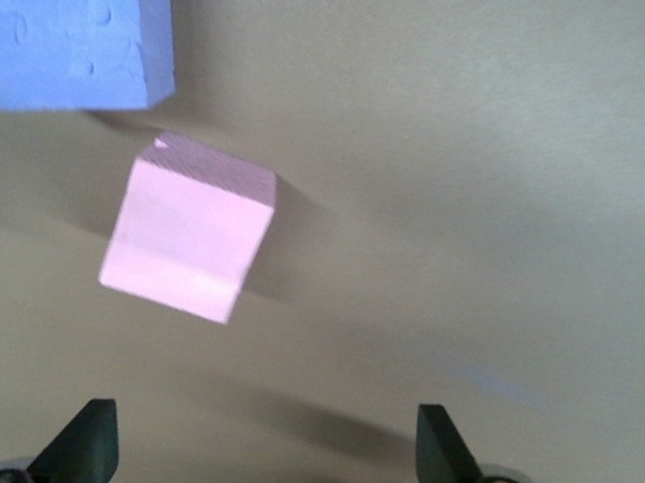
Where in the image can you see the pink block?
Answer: (188,229)
